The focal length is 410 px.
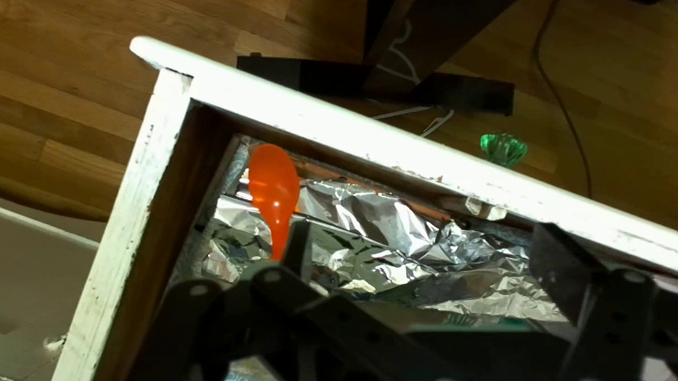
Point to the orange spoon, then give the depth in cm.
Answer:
[273,181], 26.4 cm

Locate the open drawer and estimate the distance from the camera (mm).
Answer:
(339,123), 227 mm

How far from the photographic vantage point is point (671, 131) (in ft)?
3.47

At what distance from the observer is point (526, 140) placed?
1.02m

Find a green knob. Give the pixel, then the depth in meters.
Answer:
(502, 149), 0.274 meters

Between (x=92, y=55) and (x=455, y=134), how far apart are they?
865mm

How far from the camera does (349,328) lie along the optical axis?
87 mm

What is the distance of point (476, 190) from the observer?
236 mm

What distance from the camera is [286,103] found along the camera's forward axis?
223mm

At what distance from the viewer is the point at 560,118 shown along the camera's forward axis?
3.362 feet

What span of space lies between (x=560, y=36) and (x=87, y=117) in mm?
1158

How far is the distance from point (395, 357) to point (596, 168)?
3.802ft

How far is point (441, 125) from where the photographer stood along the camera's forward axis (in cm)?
99.1

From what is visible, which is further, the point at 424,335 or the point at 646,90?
the point at 646,90

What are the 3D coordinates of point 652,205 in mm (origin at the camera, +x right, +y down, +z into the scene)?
(814, 39, 1055)

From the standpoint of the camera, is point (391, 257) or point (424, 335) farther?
point (391, 257)

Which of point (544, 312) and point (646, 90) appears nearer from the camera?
point (544, 312)

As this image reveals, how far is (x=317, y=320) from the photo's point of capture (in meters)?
0.09

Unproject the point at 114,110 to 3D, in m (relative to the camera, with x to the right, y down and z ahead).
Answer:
(-0.515, -0.183, 0.945)

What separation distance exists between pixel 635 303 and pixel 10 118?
1179 mm
